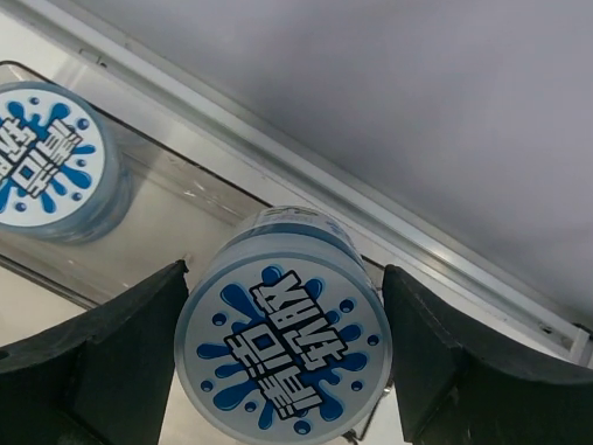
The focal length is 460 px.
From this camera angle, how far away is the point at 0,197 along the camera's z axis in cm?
18.5

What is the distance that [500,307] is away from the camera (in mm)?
313

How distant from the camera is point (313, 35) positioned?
0.209 m

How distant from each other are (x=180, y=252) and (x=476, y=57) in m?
0.183

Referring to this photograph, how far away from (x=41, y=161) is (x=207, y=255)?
0.345 feet

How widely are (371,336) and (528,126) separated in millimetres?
122

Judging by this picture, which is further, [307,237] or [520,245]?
[520,245]

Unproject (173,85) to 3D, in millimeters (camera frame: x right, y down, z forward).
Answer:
(-80, -89, 297)

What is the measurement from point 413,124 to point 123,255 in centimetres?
17.4

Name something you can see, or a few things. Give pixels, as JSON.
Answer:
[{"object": "clear bin", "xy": [176, 216]}]

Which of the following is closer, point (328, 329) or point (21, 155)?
point (328, 329)

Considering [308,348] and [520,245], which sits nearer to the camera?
[308,348]

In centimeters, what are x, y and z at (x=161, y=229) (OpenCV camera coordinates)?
(-7.8, 0.4, 26.5)

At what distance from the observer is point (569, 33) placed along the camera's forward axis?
0.469 feet

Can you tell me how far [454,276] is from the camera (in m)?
0.307

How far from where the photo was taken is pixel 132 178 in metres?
0.265

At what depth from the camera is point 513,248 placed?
1.002ft

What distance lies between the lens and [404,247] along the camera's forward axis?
305 mm
